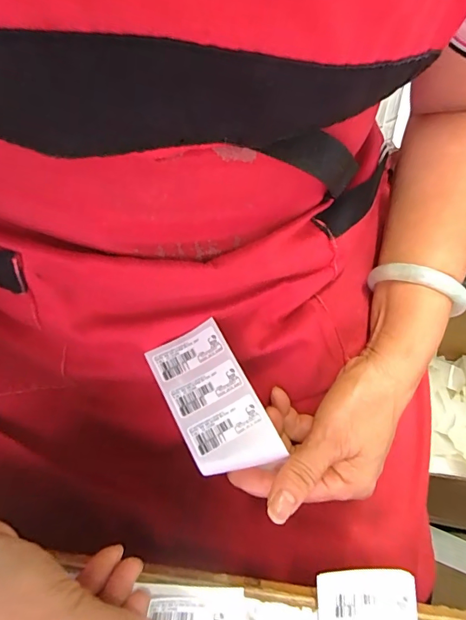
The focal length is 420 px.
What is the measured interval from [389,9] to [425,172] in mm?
155

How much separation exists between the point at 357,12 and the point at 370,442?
21.8 cm

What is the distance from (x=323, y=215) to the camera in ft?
0.948

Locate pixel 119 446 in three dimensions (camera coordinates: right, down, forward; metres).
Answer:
(-0.094, 0.113, 0.354)

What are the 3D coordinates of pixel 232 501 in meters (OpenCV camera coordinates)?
(0.000, 0.161, 0.354)

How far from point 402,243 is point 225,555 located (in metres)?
0.292

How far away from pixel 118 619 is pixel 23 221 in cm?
21.0

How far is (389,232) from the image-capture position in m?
0.313

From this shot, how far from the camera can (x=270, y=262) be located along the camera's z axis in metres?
0.265

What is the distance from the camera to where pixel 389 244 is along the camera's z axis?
311mm

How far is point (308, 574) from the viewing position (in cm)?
33.3

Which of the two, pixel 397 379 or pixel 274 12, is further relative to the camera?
pixel 397 379

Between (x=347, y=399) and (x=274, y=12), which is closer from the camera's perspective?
(x=274, y=12)

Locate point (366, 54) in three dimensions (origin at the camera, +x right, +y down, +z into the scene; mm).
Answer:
(57, -109, 180)

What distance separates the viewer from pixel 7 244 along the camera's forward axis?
0.788 feet

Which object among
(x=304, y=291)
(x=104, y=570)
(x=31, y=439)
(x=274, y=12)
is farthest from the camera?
(x=31, y=439)

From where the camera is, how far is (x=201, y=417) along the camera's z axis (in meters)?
0.265

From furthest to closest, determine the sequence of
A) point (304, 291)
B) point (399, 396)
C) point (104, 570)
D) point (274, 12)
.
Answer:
point (304, 291)
point (399, 396)
point (104, 570)
point (274, 12)

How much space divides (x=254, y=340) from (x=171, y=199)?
115 mm

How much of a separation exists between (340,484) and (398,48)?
0.235 meters

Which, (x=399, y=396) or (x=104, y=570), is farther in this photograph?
(x=399, y=396)

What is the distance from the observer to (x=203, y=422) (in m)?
0.264

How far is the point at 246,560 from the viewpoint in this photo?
35.3 centimetres
